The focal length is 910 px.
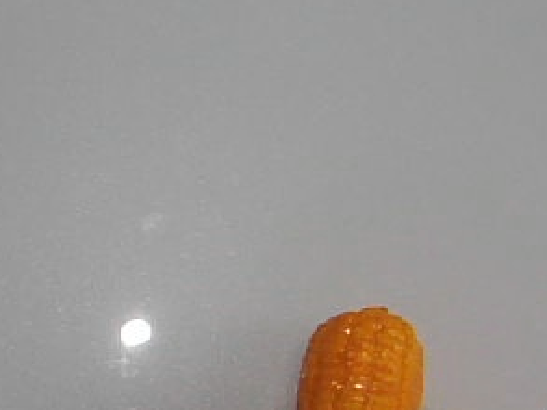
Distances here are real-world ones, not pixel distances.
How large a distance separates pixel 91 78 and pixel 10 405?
0.178 metres

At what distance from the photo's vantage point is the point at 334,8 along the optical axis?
49.8cm

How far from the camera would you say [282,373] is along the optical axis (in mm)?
363

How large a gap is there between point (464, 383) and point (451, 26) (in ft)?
0.692

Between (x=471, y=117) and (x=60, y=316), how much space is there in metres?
0.213

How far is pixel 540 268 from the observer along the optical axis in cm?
38.6

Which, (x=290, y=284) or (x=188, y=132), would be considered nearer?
(x=290, y=284)

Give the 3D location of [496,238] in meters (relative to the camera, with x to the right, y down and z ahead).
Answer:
(0.098, 0.015, 0.397)

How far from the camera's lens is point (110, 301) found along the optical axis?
0.388 meters

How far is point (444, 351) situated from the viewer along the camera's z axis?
14.35 inches

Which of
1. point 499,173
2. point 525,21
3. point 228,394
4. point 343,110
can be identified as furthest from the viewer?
point 525,21

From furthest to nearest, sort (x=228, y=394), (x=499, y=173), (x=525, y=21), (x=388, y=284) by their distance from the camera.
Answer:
(x=525, y=21)
(x=499, y=173)
(x=388, y=284)
(x=228, y=394)

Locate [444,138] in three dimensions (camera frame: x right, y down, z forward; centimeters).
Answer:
(8.2, -3.2, 43.6)

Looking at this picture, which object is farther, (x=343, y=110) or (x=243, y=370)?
(x=343, y=110)

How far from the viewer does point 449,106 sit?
44.9 cm

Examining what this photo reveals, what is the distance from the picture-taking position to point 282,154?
1.425 ft

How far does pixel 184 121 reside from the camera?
45.1 cm

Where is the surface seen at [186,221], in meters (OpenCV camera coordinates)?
(-0.039, 0.008, 0.412)

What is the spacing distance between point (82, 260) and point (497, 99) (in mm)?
214

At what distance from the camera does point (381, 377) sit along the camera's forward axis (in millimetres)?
310

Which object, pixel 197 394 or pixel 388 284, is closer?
pixel 197 394

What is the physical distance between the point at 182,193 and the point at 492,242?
142mm

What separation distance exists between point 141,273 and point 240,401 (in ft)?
0.247
